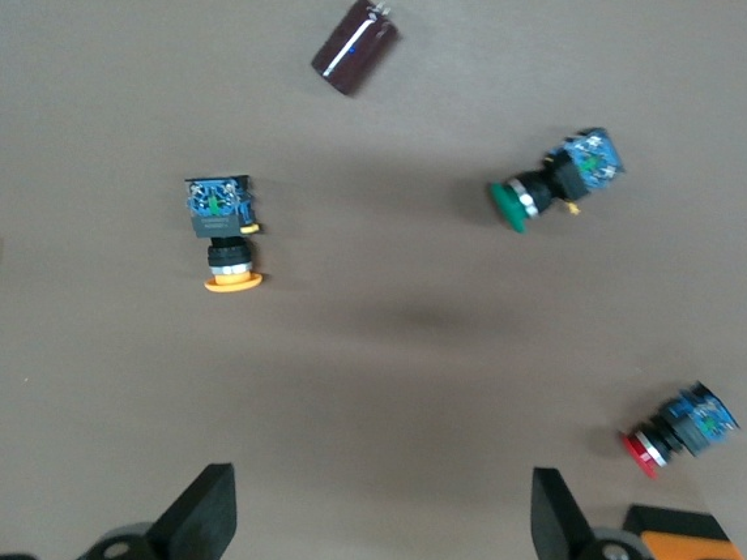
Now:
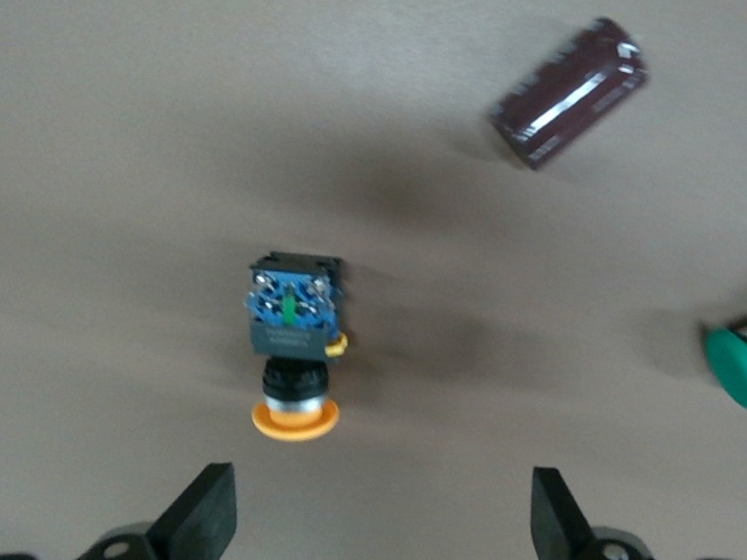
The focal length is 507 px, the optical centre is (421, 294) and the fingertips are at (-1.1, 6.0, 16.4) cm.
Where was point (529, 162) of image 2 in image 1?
[342, 91]
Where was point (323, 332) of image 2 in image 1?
[236, 216]
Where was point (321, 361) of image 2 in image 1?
[239, 237]
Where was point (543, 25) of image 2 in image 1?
[337, 5]
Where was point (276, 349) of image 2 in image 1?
[209, 232]
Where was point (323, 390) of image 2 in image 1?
[247, 260]
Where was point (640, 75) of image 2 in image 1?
[387, 25]
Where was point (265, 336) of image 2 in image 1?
[202, 224]
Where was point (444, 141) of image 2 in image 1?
[295, 87]
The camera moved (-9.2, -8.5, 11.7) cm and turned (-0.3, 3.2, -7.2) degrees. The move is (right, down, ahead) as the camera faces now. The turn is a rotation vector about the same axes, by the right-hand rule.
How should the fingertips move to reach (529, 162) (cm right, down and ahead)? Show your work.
In image 1: (342, 91)
Lens distortion: small
With the camera's turn undone = (342, 91) rotated by (0.3, -3.2, 7.2) degrees = (339, 76)
Parallax in x = 339 − 529 = -190 px
Pixels from centre = 339 − 421 = -82 px
Depth = (focal length × move right − pixels from centre × move ahead) / parallax = (507 × (-9.2) − (-82) × 11.7) / (-190) = (-4664.4 − (-959.4)) / (-190) = -3705 / (-190) = 19.5 cm
Right of the camera = (x − centre x) × depth / focal length = (529 − 421) × 19.5 / 507 = 4.2 cm
Down from the camera = (y − centre y) × depth / focal length = (162 − 294) × 19.5 / 507 = -5.1 cm
From the fingertips = (right, down, depth) − fingertips = (4.2, -5.1, 19.5) − (-1.1, 6.0, 16.4) = (5.3, -11.1, 3.1) cm
Is that point where the fingertips would close? no
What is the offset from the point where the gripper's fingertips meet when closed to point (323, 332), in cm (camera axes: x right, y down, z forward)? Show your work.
In image 1: (236, 216)
Lens distortion: small
With the camera's turn undone = (236, 216) rotated by (0.3, -3.2, 7.2) degrees = (215, 187)
Parallax in y = 187 − 332 = -145 px
Pixels from centre = 187 − 294 = -107 px
Depth = (focal length × move down − pixels from centre × move ahead) / parallax = (507 × (-8.5) − (-107) × 11.7) / (-145) = (-4309.5 − (-1251.9)) / (-145) = -3057.6 / (-145) = 21.1 cm
Right of the camera = (x − centre x) × depth / focal length = (323 − 421) × 21.1 / 507 = -4.1 cm
Down from the camera = (y − centre y) × depth / focal length = (332 − 294) × 21.1 / 507 = 1.6 cm
From the fingertips = (right, down, depth) − fingertips = (-4.1, 1.6, 21.1) − (-1.1, 6.0, 16.4) = (-3.0, -4.4, 4.7) cm
Is that point where the fingertips would close? no
